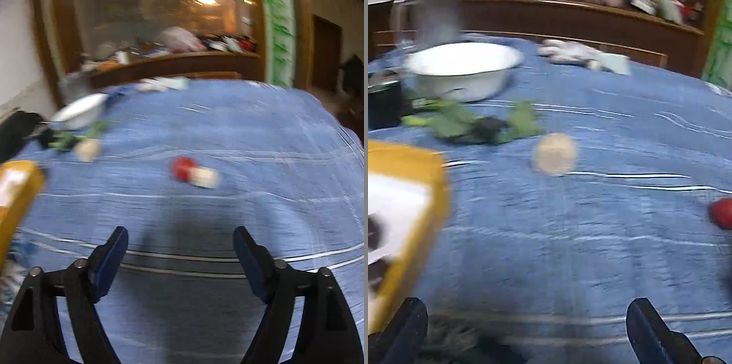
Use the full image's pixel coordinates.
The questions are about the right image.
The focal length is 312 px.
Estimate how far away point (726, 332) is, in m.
0.172
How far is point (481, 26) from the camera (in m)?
0.742
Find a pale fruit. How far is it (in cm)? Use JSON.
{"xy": [555, 154], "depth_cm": 25.6}
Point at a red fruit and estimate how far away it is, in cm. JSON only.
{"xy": [726, 212], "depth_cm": 23.4}
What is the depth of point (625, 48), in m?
0.753
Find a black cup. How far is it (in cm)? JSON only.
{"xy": [383, 105], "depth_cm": 28.8}
